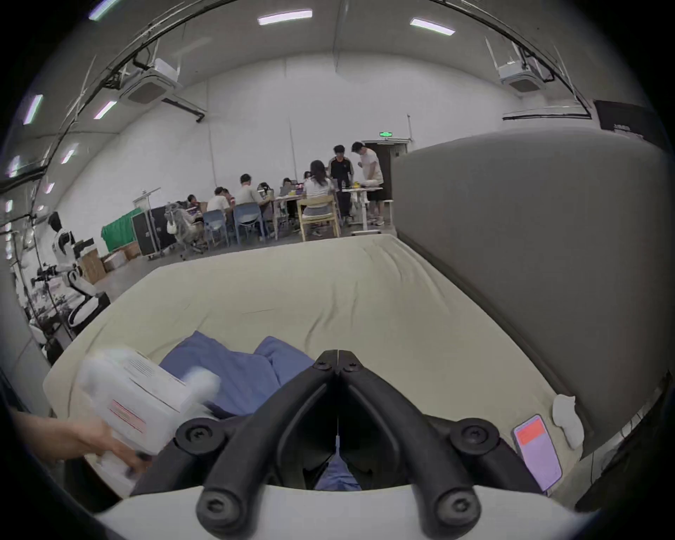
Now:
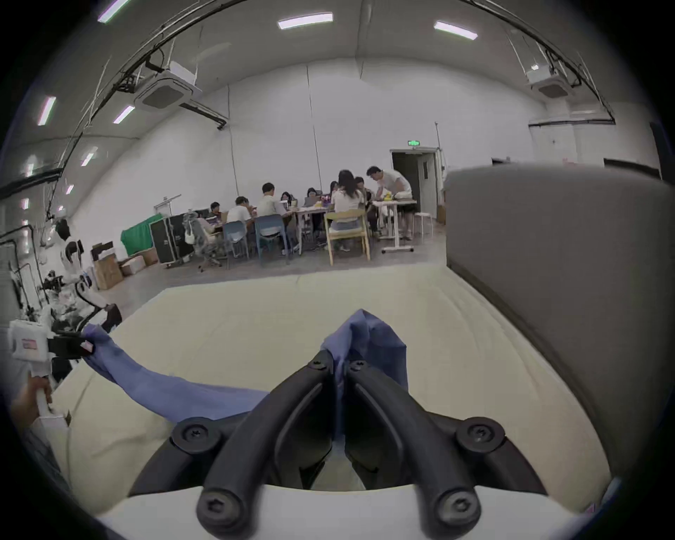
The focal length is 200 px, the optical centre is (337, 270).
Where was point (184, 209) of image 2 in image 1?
[162, 202]
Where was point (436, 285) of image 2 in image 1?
[380, 246]
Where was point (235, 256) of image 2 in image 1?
[215, 244]
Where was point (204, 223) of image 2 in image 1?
[184, 213]
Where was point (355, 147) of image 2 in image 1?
[329, 139]
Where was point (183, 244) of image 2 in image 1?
[165, 235]
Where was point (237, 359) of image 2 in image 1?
[223, 296]
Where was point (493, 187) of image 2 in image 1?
[417, 165]
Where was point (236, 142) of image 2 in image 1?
[214, 135]
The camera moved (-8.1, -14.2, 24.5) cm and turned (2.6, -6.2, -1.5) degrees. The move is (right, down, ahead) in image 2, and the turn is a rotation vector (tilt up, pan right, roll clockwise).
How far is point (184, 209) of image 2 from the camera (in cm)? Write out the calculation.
Match in image 1: (162, 202)
Lens distortion: too large to triangulate
Depth by eye: about 538.2 cm
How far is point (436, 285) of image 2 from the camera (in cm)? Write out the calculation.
Match in image 1: (380, 246)
Lens distortion: too large to triangulate
Depth by eye: about 81.5 cm
